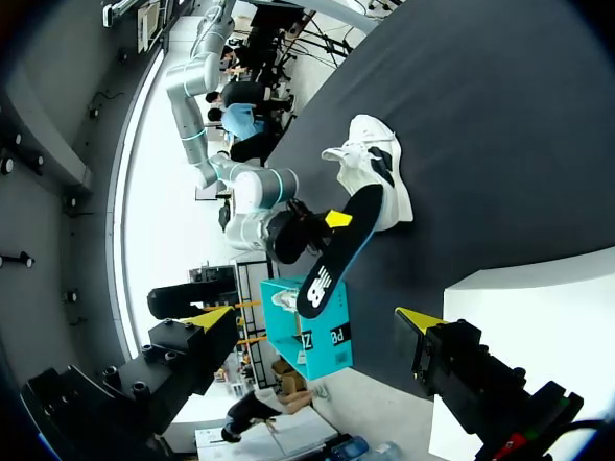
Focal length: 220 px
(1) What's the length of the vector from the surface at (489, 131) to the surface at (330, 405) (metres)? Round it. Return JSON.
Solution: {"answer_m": 3.10}
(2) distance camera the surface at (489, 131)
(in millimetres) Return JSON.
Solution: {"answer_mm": 242}
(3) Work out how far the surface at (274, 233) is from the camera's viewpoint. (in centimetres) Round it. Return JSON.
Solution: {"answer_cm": 41}
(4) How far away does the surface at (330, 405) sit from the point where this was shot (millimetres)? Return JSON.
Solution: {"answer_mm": 2178}
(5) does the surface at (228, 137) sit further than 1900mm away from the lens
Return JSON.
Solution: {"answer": true}
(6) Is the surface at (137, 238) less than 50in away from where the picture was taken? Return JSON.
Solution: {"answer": false}
